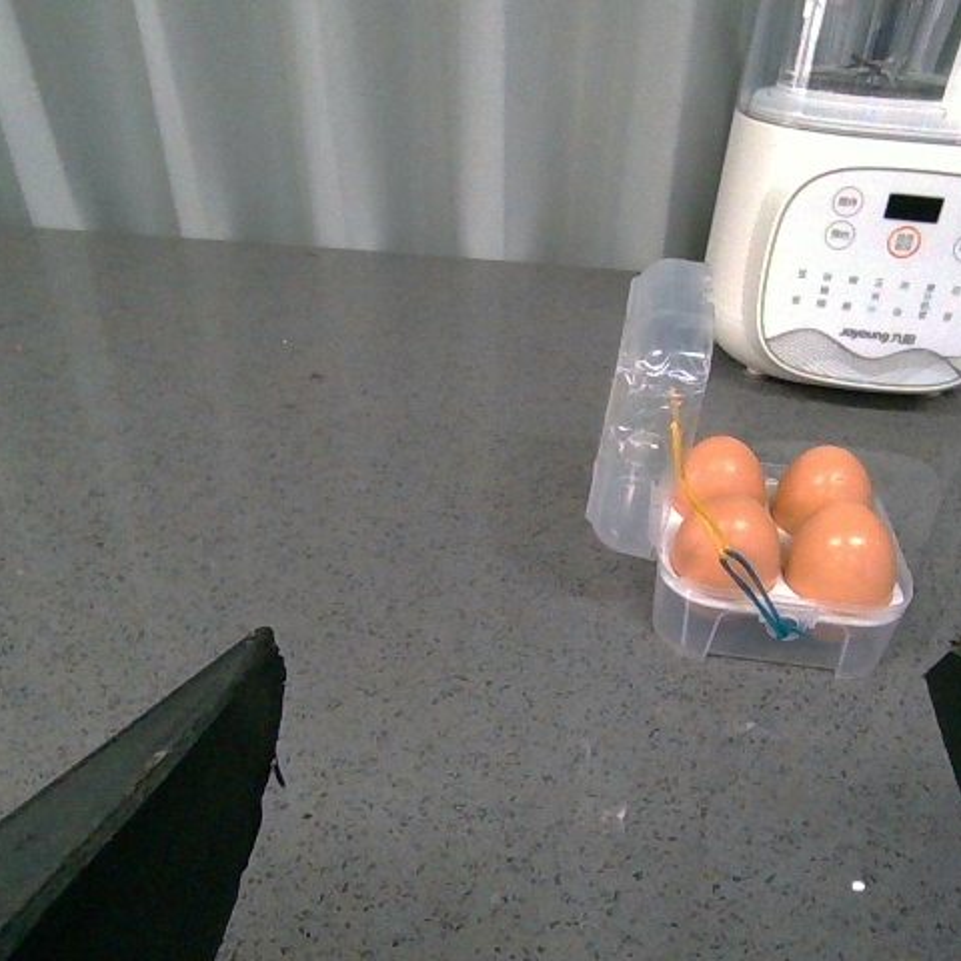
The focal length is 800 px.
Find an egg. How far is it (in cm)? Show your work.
Location: (841, 559)
Edge pixels: (789, 550), (894, 556)
Span in the image = sqrt((894 - 789)^2 + (556 - 550)^2) = 105 px
Physical span: about 4.0 cm
Depth = focal length * physical span / span in the image = 800 * 4.0 / 105 = 30.5 cm
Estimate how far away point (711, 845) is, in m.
0.26
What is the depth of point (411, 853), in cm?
25.2
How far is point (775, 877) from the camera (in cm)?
25.0
